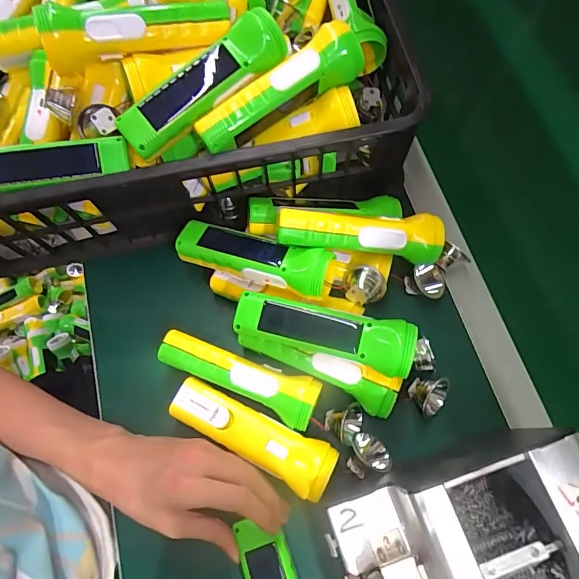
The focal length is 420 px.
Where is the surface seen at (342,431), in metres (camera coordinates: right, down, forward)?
(0.051, 0.136, 0.400)

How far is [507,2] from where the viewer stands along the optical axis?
82.2 cm

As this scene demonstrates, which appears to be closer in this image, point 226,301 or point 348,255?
point 348,255

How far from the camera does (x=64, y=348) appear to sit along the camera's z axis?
1041 millimetres

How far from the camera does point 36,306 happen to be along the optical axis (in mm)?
1109

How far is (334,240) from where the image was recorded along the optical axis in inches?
15.77

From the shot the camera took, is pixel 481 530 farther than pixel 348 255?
No

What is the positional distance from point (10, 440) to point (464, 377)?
0.45m

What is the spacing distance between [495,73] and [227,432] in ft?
3.52

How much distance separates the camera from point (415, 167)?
0.48 meters

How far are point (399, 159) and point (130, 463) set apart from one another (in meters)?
0.41

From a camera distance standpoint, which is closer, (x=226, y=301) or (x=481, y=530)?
(x=481, y=530)

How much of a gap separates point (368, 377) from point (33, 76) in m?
0.46

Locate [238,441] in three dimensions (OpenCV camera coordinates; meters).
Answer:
(-0.047, 0.141, 0.387)

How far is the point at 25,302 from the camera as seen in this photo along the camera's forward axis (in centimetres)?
110.8

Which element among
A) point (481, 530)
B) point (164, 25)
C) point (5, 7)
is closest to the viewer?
point (481, 530)

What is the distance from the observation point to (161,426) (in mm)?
449

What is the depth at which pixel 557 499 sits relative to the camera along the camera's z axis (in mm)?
270

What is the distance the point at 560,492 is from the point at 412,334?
0.15 m

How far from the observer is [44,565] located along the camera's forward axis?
1.153ft

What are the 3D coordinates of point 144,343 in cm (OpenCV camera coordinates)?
(-16.5, 6.1, 47.6)

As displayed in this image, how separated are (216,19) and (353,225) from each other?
0.23m

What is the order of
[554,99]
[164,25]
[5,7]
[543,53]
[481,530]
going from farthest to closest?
[554,99] → [543,53] → [5,7] → [164,25] → [481,530]
